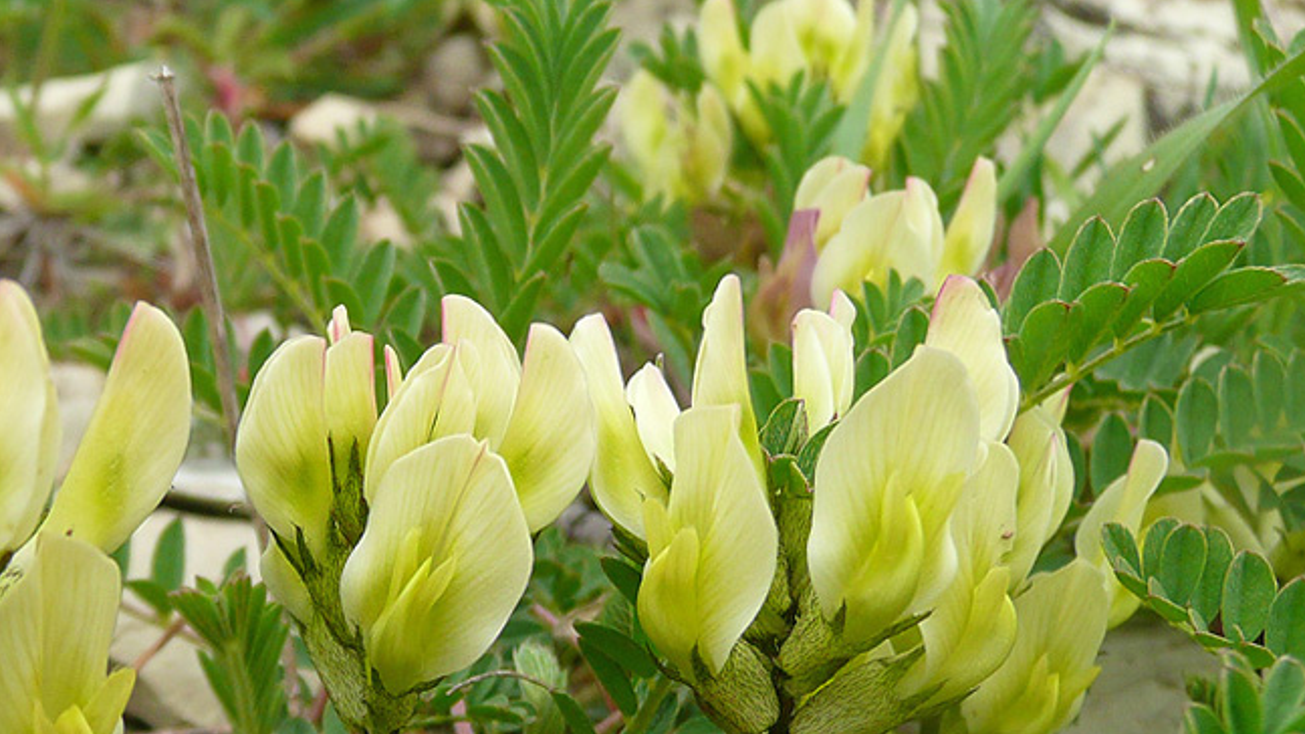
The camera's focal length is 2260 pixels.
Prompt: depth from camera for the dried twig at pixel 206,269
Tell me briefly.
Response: Around 0.210 m.

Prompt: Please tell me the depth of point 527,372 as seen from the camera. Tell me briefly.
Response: Close to 0.172 m.

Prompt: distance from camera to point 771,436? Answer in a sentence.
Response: The camera is 0.179 m from point 771,436.

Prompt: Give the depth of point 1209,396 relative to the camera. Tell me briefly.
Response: Around 0.220 m.

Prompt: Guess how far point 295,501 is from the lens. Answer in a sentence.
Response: I'd estimate 0.171 m.

